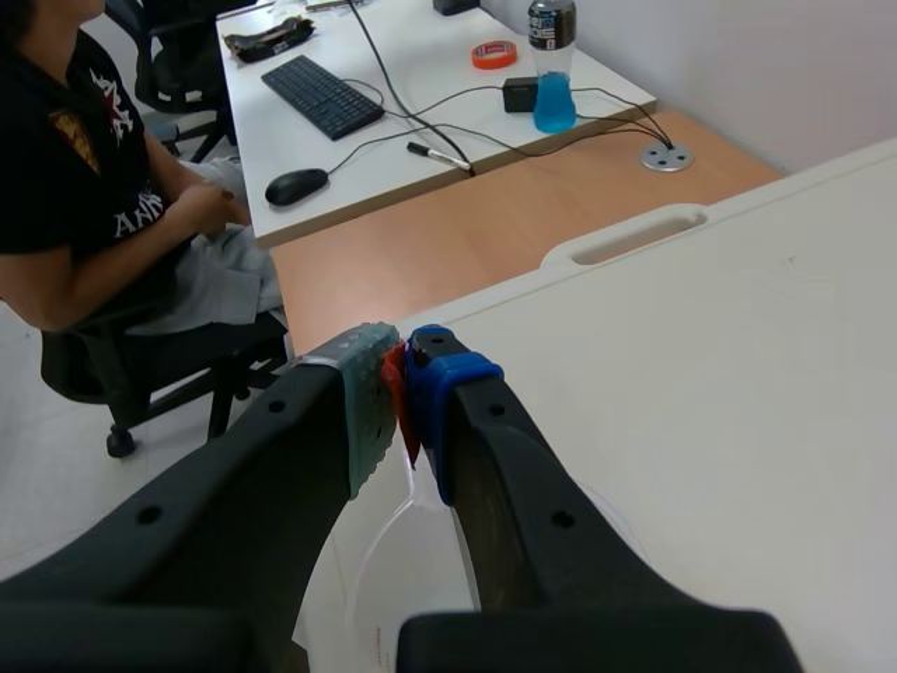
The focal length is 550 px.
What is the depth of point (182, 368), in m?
1.079
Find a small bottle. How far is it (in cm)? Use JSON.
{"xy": [555, 77], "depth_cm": 82.9}
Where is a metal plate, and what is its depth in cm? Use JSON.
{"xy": [662, 160], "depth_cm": 78.6}
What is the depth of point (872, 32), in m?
0.559
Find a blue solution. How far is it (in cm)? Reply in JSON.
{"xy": [555, 111], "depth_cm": 85.8}
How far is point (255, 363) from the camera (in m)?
1.378
